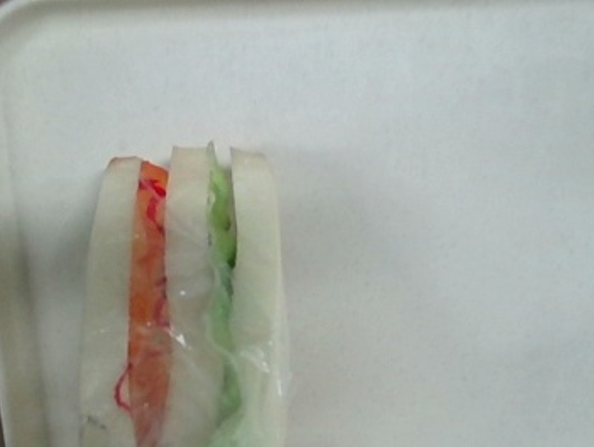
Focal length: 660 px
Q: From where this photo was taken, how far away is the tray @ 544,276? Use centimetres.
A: 23.9 centimetres
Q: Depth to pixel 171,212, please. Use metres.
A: 0.146 metres
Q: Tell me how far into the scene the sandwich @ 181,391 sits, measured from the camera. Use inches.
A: 4.9 inches
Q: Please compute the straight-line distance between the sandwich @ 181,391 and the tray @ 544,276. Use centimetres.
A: 16.1 centimetres
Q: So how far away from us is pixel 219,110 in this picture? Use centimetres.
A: 22.2 centimetres
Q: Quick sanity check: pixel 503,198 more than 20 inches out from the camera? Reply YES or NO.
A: NO
